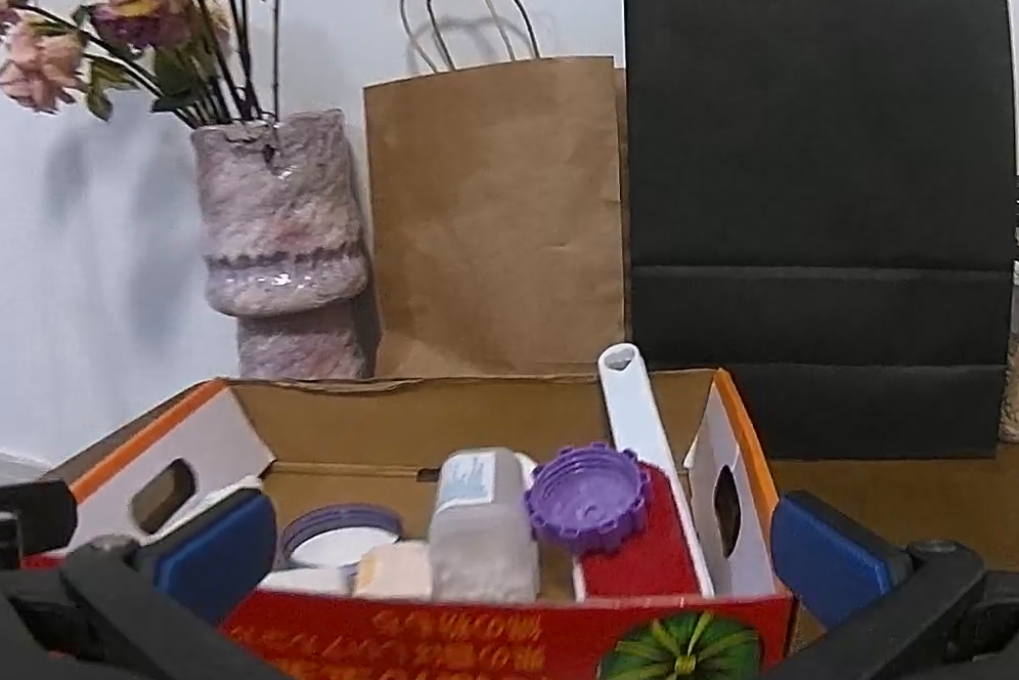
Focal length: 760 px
Any idea how wide the purple ridged lid at (588, 495) is? (in inches) Roughly is fine. Just the number.
Answer:
2
Camera-to-purple ridged lid at (588, 495) range? (in inches) Roughly is fine. Just the number.
Answer:
12
What is the distance between the camera and the white bottle? (in inches) Roughly is fine. Just the number.
Answer:
12
Let me check the distance from the purple ridged lid at (588, 495) to the red cardboard box at (316, 443). (in inches) Roughly is fine. Just the number.
Answer:
10
